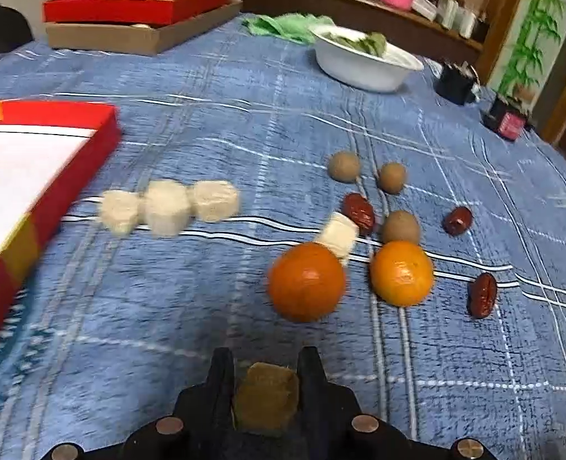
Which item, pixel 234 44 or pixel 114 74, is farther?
pixel 234 44

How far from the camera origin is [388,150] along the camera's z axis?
0.965ft

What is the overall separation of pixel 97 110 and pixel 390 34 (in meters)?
0.76

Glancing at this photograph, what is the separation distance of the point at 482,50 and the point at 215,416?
3.088 feet

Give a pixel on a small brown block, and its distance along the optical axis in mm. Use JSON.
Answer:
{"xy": [266, 398], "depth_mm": 104}

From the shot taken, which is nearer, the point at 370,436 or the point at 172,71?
the point at 370,436

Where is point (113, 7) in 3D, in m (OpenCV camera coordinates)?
(-0.221, -0.315, 0.362)

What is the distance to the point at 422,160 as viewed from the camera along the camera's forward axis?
0.30 m

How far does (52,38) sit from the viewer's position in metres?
0.37

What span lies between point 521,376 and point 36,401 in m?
0.24

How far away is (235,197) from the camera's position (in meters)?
0.19

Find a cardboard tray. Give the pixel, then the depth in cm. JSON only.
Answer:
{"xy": [138, 3], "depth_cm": 35.9}

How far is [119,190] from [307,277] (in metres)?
0.13

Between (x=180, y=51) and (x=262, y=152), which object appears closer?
(x=262, y=152)

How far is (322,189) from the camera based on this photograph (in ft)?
0.75

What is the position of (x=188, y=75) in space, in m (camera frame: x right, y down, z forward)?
(-0.095, -0.166, 0.332)

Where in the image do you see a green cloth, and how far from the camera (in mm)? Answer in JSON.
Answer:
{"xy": [284, 25], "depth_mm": 511}

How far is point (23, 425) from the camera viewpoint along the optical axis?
0.298 ft

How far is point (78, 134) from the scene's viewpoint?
0.23 metres

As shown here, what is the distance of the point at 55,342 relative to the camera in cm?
12.0
